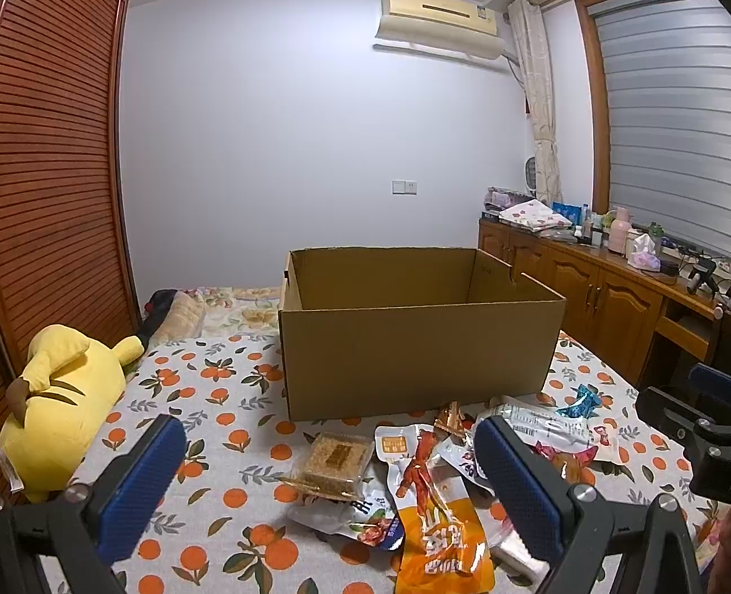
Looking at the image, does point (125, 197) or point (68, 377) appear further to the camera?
point (125, 197)

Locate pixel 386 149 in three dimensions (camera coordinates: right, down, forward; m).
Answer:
(0.149, -0.954, 2.111)

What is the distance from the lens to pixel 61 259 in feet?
2.204

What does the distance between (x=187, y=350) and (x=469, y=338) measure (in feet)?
1.268

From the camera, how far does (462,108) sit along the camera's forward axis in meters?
2.108

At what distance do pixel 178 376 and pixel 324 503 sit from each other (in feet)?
0.911

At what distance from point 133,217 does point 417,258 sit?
2.095 metres

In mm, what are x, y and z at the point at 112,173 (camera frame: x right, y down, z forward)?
(-889, -464, 944)

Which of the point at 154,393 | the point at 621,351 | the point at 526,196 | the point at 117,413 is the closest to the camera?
the point at 117,413

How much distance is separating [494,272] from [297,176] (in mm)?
1808

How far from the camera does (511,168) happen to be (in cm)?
232.4

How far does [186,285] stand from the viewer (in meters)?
2.094

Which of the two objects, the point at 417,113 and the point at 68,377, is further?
the point at 417,113

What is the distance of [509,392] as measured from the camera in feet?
1.220

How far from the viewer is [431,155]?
218.6 centimetres

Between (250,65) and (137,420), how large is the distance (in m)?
2.165

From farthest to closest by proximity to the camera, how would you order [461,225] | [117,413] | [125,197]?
[461,225] > [125,197] > [117,413]

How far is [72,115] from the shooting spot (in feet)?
2.093

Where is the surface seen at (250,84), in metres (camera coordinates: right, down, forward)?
(-0.666, -1.323, 1.764)

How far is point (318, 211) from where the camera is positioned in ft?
7.071

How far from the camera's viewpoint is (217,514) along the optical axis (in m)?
0.214

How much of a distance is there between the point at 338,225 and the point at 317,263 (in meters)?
1.754
